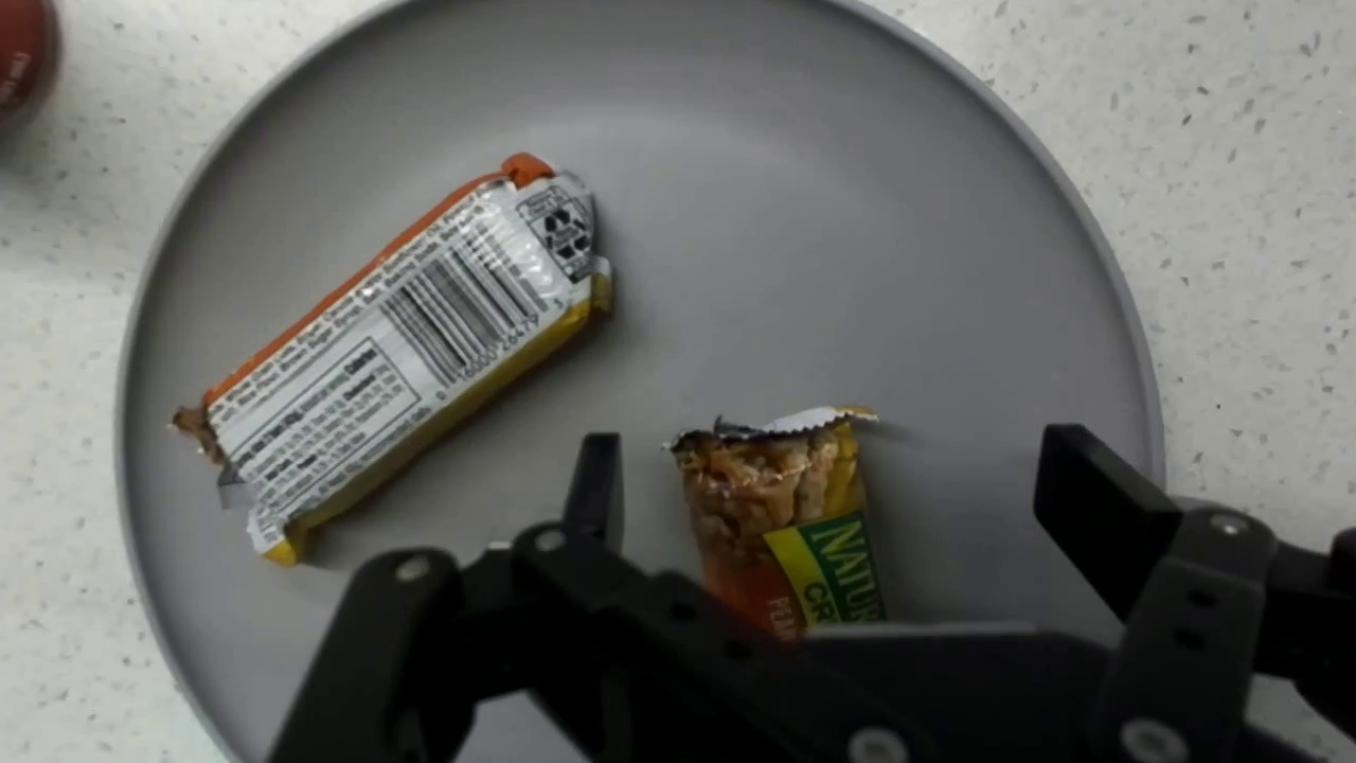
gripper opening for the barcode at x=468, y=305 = 3.1 centimeters
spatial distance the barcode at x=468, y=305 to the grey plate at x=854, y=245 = 9.6 centimeters
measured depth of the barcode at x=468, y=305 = 17.8 centimeters
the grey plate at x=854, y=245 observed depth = 19.5 centimeters
